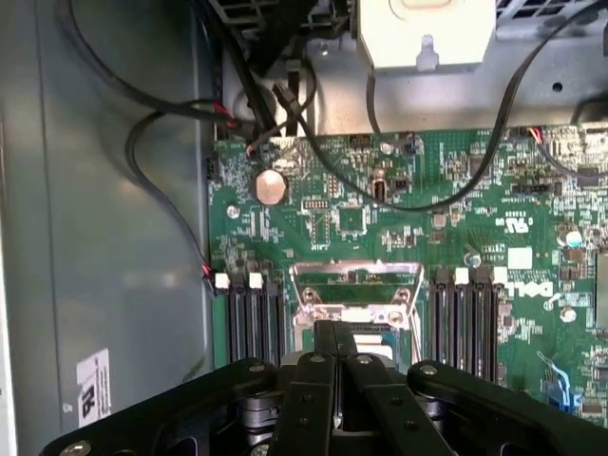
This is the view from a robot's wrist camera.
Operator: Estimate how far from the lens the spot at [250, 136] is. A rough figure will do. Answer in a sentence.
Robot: Looking through the camera, the spot at [250, 136] is about 8 in away.
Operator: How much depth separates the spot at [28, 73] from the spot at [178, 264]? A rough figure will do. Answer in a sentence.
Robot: The additional distance from the camera to the spot at [178, 264], beyond the spot at [28, 73], is 4 in.
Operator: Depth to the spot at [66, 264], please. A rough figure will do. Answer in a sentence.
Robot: The photo places the spot at [66, 264] at a depth of 5 in.
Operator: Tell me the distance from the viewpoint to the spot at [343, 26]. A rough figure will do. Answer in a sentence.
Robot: The spot at [343, 26] lies at roughly 8 in from the camera.
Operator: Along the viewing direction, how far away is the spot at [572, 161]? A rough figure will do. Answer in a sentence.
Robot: The estimated depth of the spot at [572, 161] from the camera is 8 in.
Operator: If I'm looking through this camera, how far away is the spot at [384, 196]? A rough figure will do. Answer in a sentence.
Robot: From the lens, the spot at [384, 196] is about 8 in away.
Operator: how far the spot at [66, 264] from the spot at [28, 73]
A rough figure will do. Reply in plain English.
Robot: Straight-line distance, the spot at [66, 264] to the spot at [28, 73]: 2 in.
